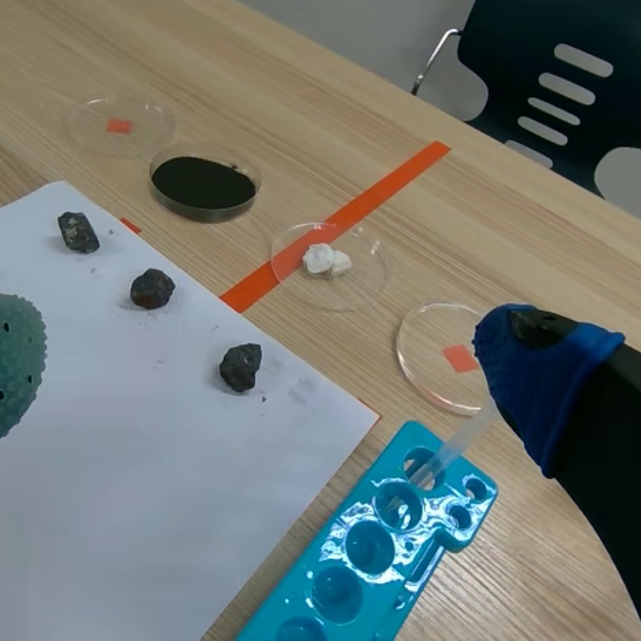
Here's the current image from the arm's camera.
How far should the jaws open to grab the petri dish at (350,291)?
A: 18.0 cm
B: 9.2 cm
B: 9.2 cm
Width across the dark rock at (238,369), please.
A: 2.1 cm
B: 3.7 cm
A: 2.1 cm
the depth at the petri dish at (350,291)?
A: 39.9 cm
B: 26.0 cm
A: 39.9 cm
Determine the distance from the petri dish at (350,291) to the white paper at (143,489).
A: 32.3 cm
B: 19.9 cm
B: 19.9 cm
